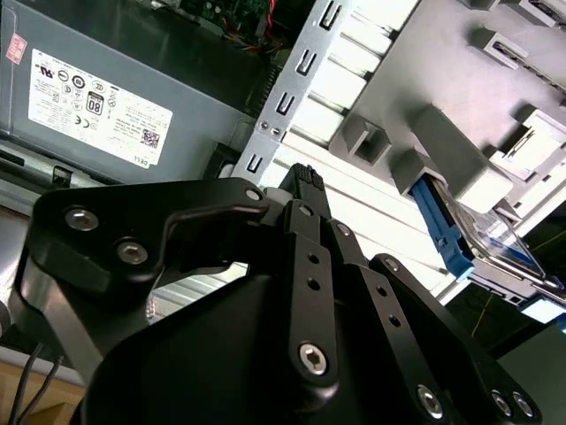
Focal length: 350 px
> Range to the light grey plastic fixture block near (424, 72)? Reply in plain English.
From the viewpoint of this photo, the light grey plastic fixture block near (424, 72) is 319 mm away.
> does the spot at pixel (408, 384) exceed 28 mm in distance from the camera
yes
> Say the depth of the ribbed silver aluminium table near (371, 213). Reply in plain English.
The ribbed silver aluminium table near (371, 213) lies at roughly 416 mm from the camera.
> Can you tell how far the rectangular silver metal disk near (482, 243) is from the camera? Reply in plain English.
From where the picture was taken, the rectangular silver metal disk near (482, 243) is about 266 mm away.
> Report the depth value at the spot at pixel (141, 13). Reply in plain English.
The distance from the camera to the spot at pixel (141, 13) is 249 mm.
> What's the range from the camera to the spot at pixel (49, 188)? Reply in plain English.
From where the picture was taken, the spot at pixel (49, 188) is about 218 mm away.
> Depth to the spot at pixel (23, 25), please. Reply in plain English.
Along the camera's viewing axis, the spot at pixel (23, 25) is 176 mm out.
